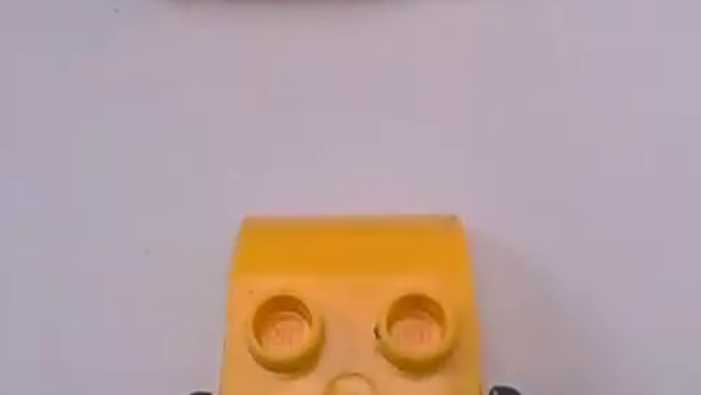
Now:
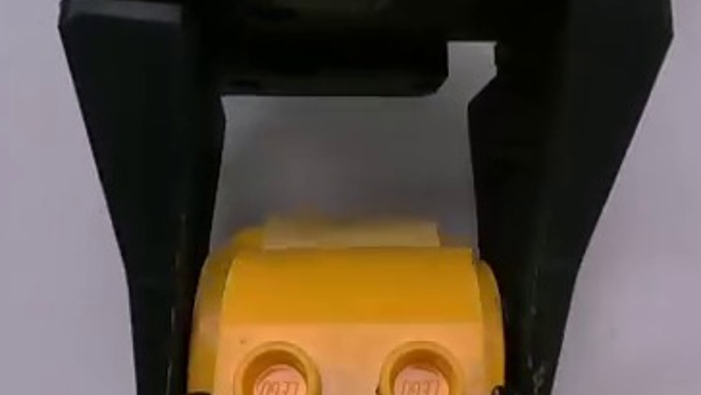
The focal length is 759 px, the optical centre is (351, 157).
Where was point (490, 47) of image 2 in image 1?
out of view
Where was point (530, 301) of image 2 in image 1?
moved
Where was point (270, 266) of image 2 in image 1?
moved
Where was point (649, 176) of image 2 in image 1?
out of view
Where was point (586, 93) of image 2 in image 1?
out of view
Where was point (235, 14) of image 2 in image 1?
out of view
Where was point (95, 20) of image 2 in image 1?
moved
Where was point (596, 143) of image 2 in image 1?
out of view
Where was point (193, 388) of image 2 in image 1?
on the gripper
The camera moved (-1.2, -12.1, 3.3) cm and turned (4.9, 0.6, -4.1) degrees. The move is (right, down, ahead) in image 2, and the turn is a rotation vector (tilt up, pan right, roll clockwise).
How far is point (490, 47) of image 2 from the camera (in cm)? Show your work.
Match in image 1: out of view, so can't triangulate
Depth by eye ~ 21.7 cm
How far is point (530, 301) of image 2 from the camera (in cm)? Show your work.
Match in image 1: it moved, so can't triangulate
Depth by eye ~ 13.0 cm
